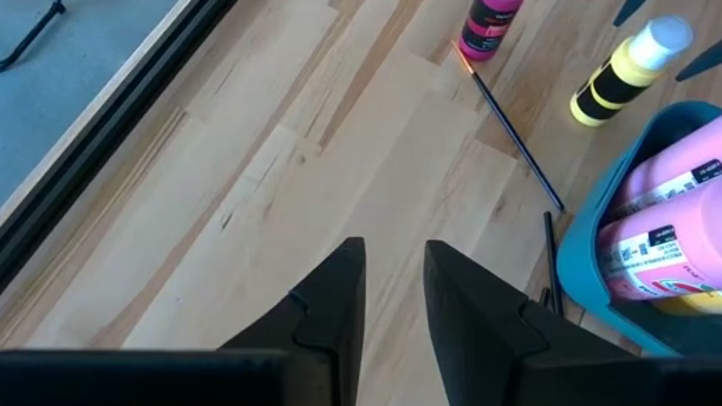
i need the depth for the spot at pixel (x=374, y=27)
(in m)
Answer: 0.379 meters
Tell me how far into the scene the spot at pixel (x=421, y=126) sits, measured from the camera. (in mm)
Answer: 355 millimeters
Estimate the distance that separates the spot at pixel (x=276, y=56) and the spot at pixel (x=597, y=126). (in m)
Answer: 0.268 meters
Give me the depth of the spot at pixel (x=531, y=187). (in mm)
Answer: 343 millimeters
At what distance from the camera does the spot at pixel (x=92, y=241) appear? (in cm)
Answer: 32.3 centimeters
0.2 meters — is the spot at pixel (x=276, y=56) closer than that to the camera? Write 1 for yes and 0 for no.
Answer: 0
